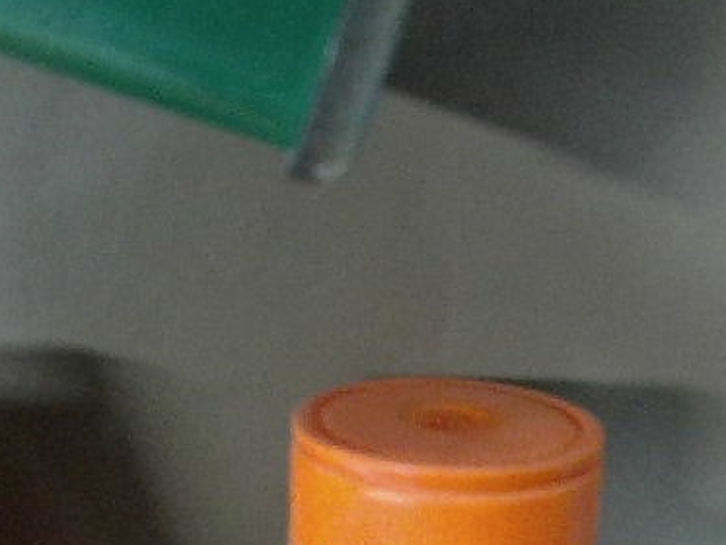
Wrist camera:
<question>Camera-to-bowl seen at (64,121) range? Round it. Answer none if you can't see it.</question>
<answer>none</answer>
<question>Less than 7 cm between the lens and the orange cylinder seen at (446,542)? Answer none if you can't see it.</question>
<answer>no</answer>
